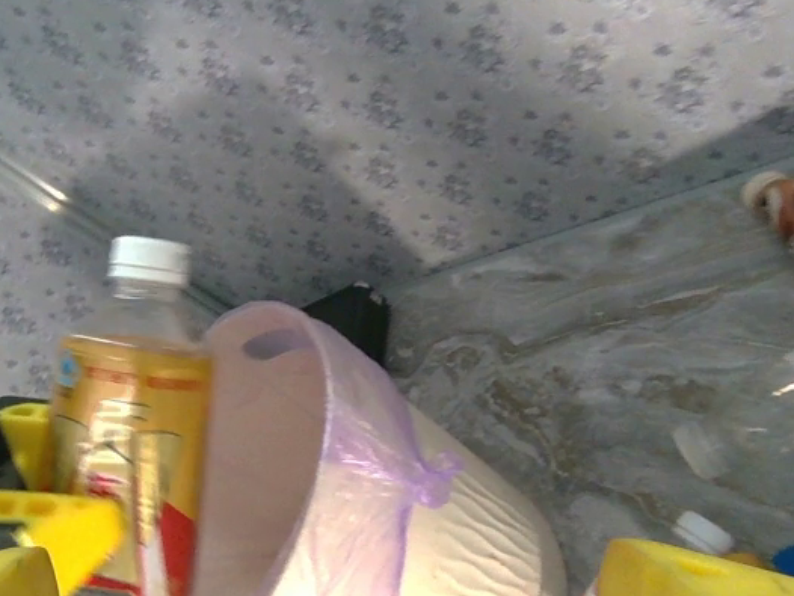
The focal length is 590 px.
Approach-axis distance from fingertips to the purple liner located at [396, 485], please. 7.0 inches forward.
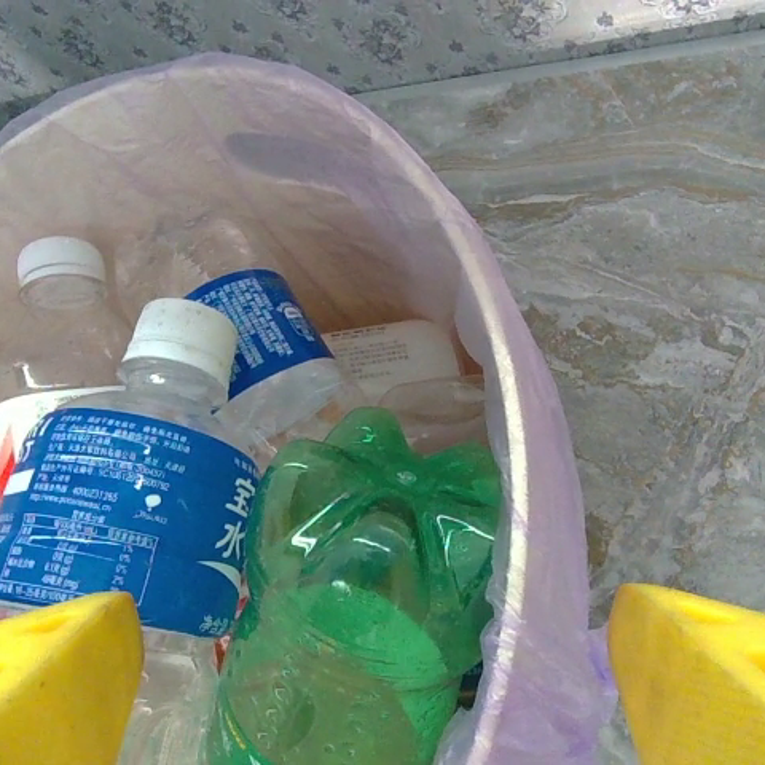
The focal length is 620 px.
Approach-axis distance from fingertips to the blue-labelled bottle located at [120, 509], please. 1.8 inches forward.
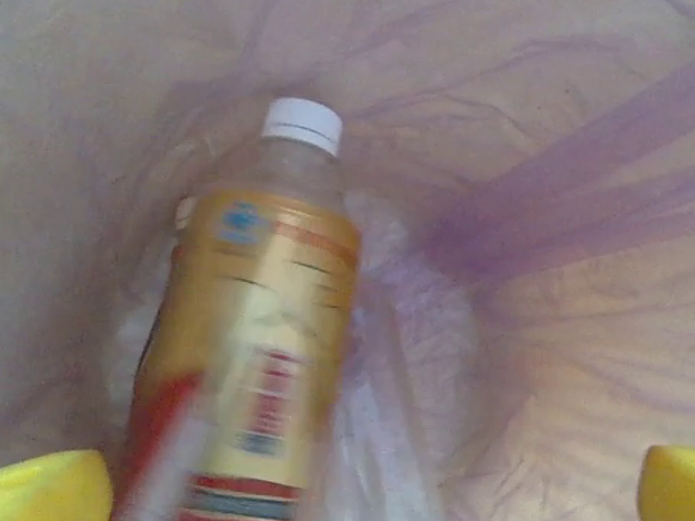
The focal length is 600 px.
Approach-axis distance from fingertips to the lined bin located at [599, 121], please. 4.5 inches forward.
